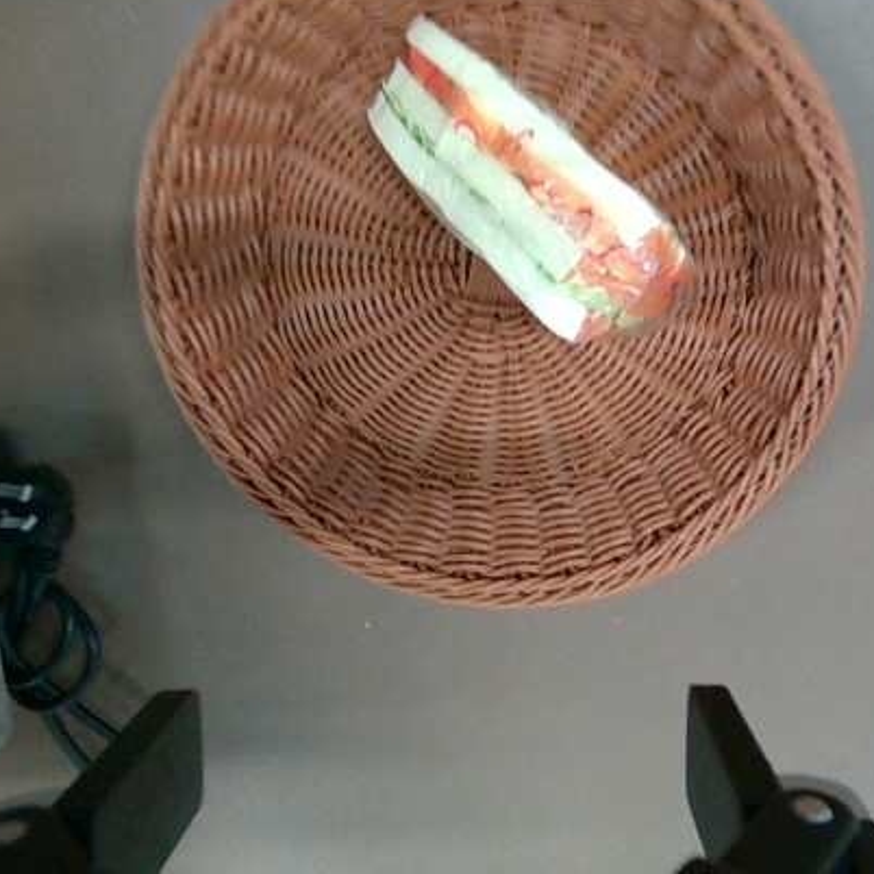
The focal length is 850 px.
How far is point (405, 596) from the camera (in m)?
0.450
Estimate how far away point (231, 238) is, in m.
0.367
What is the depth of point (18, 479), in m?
0.422
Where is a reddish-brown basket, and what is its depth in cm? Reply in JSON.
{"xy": [472, 459], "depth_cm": 40.7}
